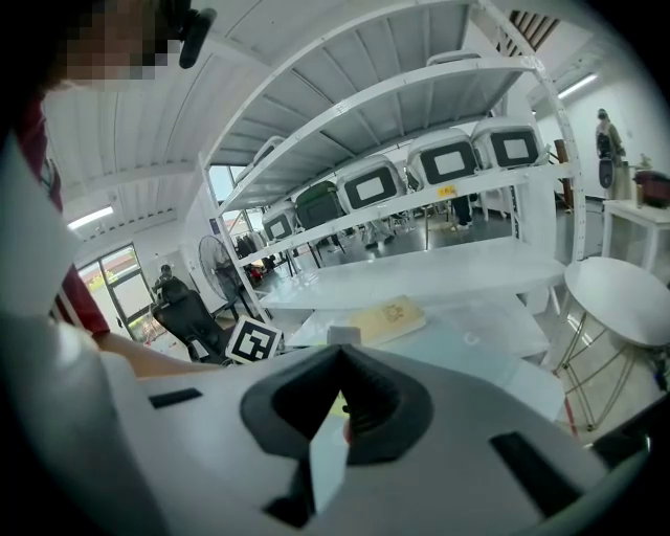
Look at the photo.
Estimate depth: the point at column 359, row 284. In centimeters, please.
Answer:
~95.4 cm
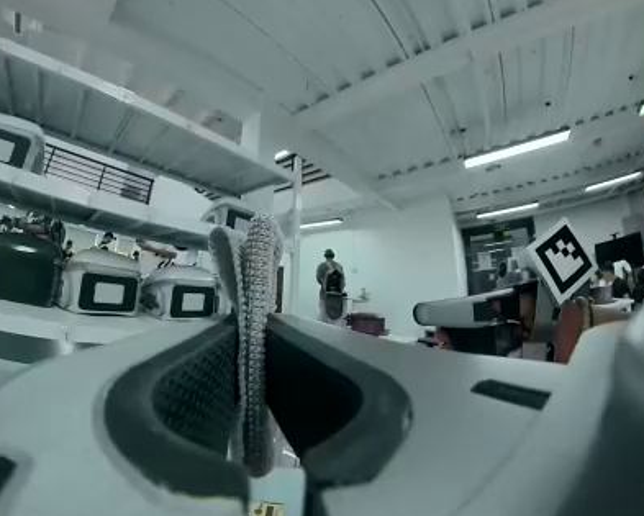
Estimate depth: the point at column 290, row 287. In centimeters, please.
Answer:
~144.2 cm
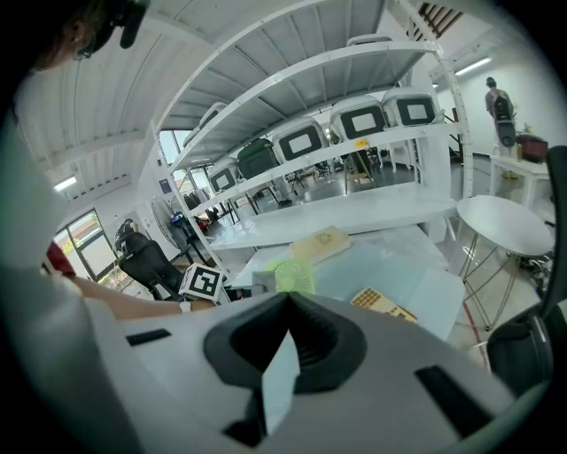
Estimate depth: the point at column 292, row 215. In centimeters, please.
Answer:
~114.7 cm
